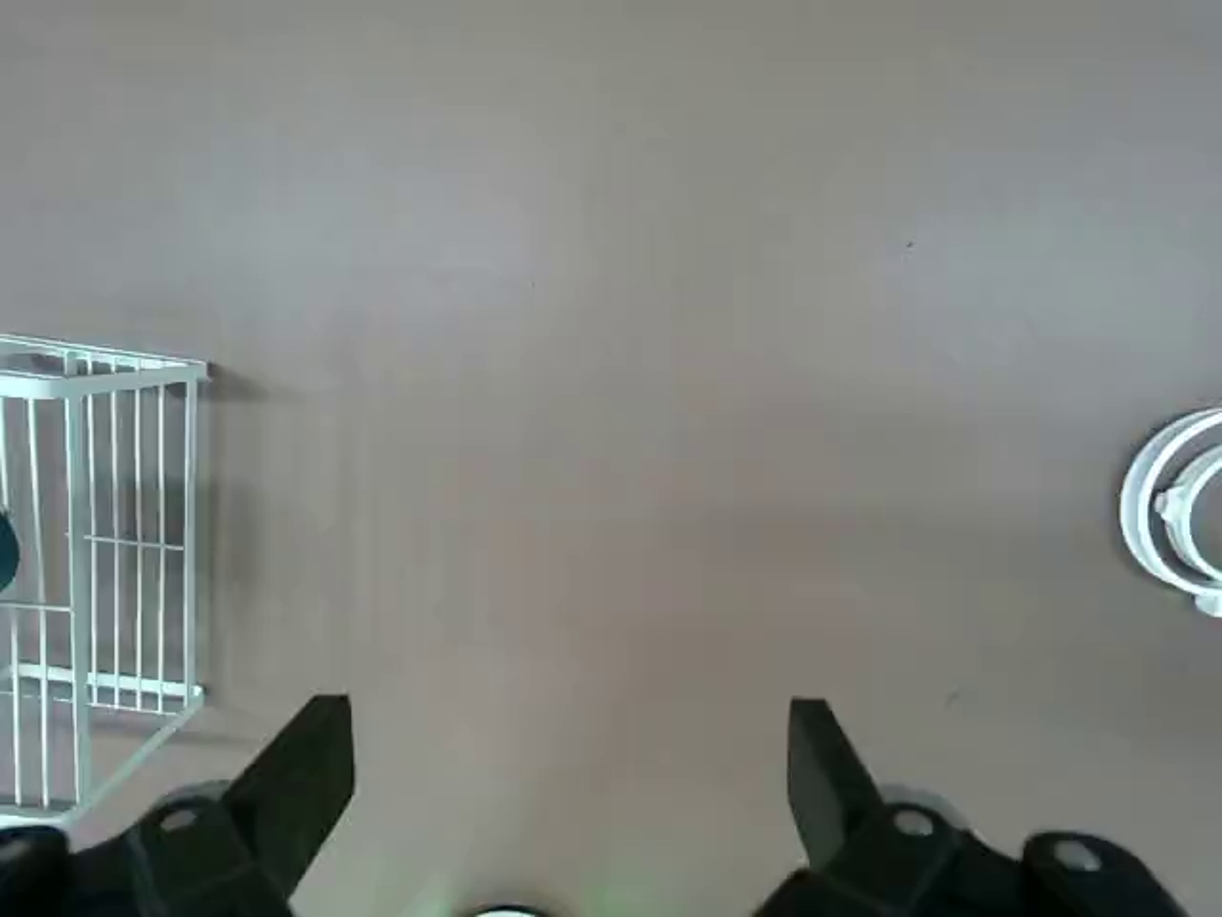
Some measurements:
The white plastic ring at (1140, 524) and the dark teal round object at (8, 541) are 86.5cm apart.
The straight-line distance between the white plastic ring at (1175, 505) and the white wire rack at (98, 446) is 90.7cm.
